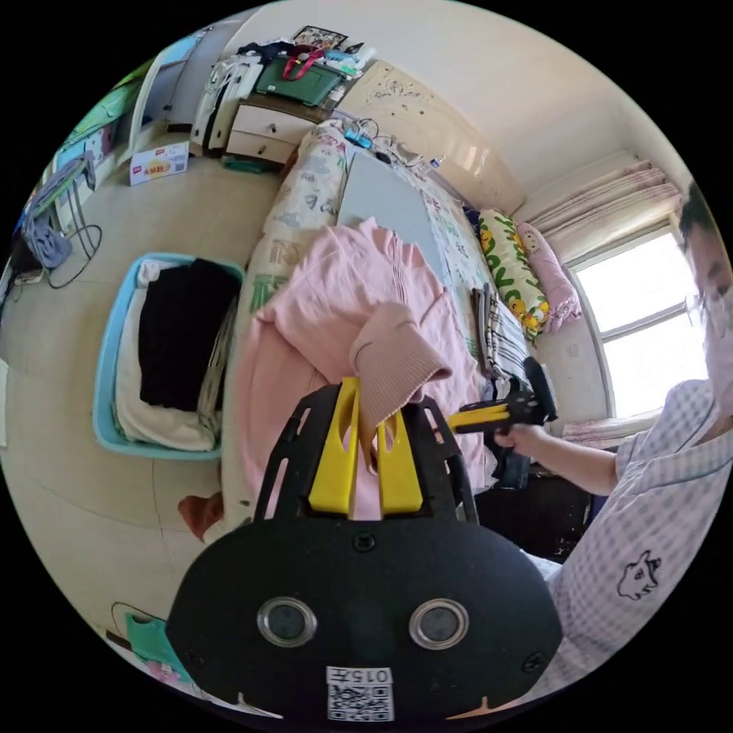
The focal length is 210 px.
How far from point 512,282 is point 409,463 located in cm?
144.7

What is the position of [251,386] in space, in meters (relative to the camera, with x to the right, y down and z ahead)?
(-0.179, 0.018, 0.293)

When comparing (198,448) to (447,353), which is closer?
(198,448)

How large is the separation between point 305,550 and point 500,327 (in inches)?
35.50

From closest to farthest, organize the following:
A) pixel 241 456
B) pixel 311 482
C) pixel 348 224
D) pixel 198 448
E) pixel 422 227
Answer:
pixel 311 482 < pixel 241 456 < pixel 198 448 < pixel 348 224 < pixel 422 227

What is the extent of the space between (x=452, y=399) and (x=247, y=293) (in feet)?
1.639

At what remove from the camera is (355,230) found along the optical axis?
0.470m

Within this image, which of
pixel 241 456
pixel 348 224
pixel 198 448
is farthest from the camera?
pixel 348 224

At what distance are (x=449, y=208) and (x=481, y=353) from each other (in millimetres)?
1103

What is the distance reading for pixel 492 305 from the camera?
0.751 meters

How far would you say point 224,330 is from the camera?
45.3 cm

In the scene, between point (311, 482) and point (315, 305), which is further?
point (315, 305)

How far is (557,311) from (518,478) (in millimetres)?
1153

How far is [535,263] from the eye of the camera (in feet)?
3.549

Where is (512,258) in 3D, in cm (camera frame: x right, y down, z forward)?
(92.6, -75.8, 109.1)

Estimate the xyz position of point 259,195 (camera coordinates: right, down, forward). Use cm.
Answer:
(-59.8, -97.1, 81.6)

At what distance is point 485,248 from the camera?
1196 mm

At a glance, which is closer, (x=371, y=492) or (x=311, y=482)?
(x=311, y=482)

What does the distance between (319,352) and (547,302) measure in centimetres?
144.8

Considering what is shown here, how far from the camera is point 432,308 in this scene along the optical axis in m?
0.566

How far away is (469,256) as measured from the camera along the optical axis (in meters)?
0.992

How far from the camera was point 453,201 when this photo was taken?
125.7 cm

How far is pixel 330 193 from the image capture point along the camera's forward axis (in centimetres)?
51.0
